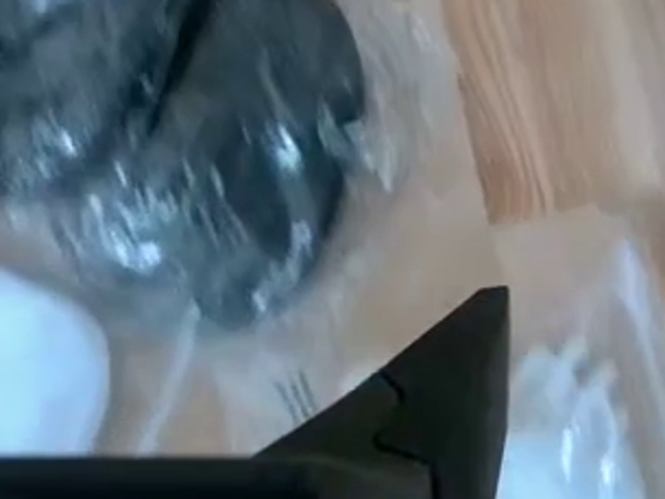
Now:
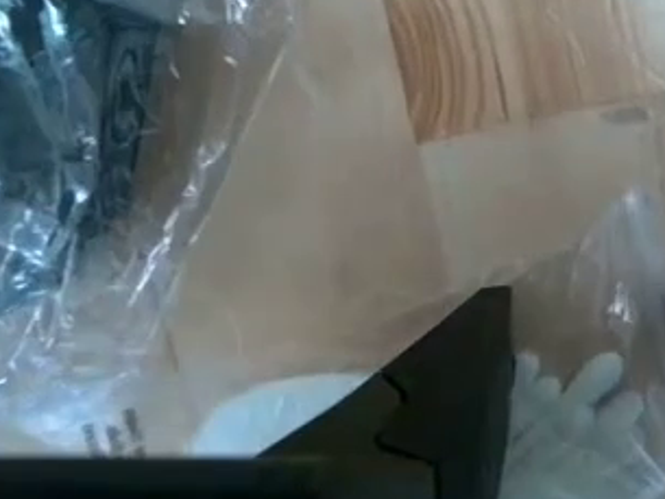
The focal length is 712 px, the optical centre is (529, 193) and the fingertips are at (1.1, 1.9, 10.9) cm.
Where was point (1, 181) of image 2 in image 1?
[262, 247]
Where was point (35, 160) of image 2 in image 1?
[282, 236]
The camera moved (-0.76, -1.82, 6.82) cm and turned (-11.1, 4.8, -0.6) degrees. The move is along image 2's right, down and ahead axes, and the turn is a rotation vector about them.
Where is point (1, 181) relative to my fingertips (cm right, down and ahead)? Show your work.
In image 1: (262, 247)
Lens distortion: small
Without the rotation = (262, 247) rotated by (11.1, -4.8, 0.6) degrees = (190, 105)
Parallax in x = 190 − 1 = 189 px
Pixels from centre = 190 − 529 = -339 px
Depth = (focal length × move right − pixels from centre × move ahead) ÷ parallax = (712 × (-0.76) − (-339) × 6.82) ÷ 189 = (-541.12 − (-2311.98)) ÷ 189 = 1770.86 ÷ 189 = 9.4 cm
Right of the camera = (x − centre x) × depth ÷ focal length = (1 − 529) × 9.4 ÷ 712 = -7.0 cm
Down from the camera = (y − centre y) × depth ÷ focal length = (181 − 193) × 9.4 ÷ 712 = -0.2 cm
From the fingertips = (right, down, depth) − fingertips = (-7.0, -0.2, 9.4) − (1.1, 1.9, 10.9) = (-8.1, -2.1, -1.5) cm
Between the fingers? no
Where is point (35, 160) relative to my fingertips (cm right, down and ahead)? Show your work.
In image 1: (282, 236)
Lens distortion: small
Without the rotation = (282, 236) rotated by (11.1, -4.8, 0.6) degrees = (211, 93)
Parallax in x = 211 − 35 = 176 px
Pixels from centre = 211 − 529 = -318 px
Depth = (focal length × move right − pixels from centre × move ahead) ÷ parallax = (712 × (-0.76) − (-318) × 6.82) ÷ 176 = (-541.12 − (-2168.76)) ÷ 176 = 1627.64 ÷ 176 = 9.2 cm
Right of the camera = (x − centre x) × depth ÷ focal length = (35 − 529) × 9.2 ÷ 712 = -6.4 cm
Down from the camera = (y − centre y) × depth ÷ focal length = (160 − 193) × 9.2 ÷ 712 = -0.4 cm
From the fingertips = (right, down, depth) − fingertips = (-6.4, -0.4, 9.2) − (1.1, 1.9, 10.9) = (-7.5, -2.3, -1.7) cm
Between the fingers? no
